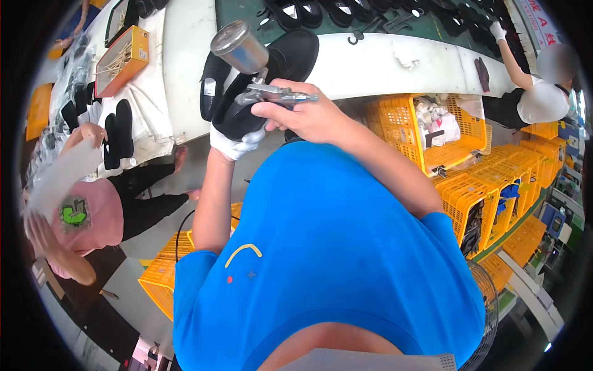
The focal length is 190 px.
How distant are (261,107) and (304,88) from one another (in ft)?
0.194

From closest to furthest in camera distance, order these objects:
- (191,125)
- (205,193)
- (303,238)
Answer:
(303,238), (205,193), (191,125)

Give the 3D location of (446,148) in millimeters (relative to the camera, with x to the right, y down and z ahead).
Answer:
(868, -219, 954)

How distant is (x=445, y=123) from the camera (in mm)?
905

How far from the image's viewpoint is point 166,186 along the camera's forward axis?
1.115m

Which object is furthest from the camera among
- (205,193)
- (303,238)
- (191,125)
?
(191,125)

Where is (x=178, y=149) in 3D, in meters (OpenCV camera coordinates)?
(-0.986, -0.251, 1.167)

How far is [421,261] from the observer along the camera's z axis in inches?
7.28

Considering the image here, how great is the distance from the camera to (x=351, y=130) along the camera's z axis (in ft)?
0.795

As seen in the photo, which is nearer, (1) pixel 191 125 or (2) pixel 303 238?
(2) pixel 303 238

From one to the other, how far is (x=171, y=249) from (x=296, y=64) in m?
1.579

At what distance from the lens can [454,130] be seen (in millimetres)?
891

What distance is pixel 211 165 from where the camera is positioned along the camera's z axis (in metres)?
0.356

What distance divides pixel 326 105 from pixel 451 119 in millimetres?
1123

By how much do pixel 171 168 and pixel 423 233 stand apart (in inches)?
59.53

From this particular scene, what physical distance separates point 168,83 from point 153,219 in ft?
2.922

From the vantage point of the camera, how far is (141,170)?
1.002 meters

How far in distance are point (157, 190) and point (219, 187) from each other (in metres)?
1.186

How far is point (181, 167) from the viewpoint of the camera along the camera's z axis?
1188 millimetres

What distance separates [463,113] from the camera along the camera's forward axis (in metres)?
0.838

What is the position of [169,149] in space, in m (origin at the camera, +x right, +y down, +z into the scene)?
(-0.506, -0.120, 0.538)
